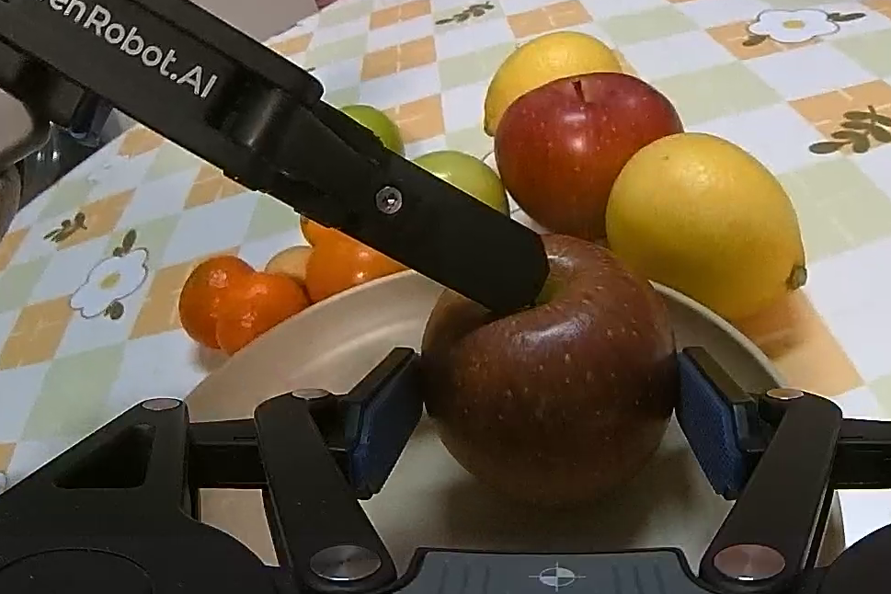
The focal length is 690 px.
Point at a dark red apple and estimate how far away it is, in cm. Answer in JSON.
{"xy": [552, 402], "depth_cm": 12.2}
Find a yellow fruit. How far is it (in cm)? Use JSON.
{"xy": [700, 219], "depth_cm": 18.8}
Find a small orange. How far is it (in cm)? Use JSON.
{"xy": [210, 281], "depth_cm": 24.1}
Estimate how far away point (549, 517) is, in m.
0.162
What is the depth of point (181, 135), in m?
0.089
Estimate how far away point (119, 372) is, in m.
0.254
